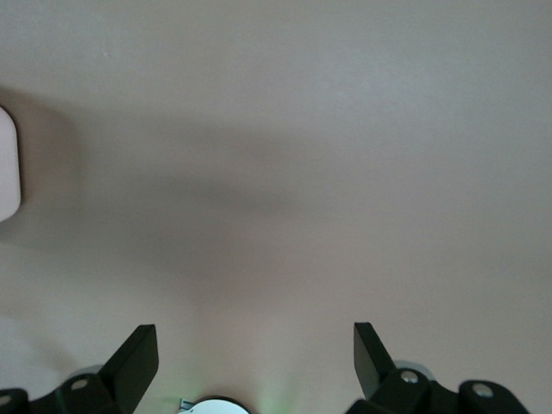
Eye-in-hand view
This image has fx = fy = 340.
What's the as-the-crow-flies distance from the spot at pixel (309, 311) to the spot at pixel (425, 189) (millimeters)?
approx. 279 mm

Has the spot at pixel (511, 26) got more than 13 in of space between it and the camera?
yes

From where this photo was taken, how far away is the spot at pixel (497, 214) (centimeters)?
approx. 49.9 cm

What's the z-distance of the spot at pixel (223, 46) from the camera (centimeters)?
approx. 46.3 cm

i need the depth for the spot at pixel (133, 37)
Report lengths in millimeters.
approx. 471 mm

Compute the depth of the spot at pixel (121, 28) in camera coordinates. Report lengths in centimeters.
approx. 46.9 cm

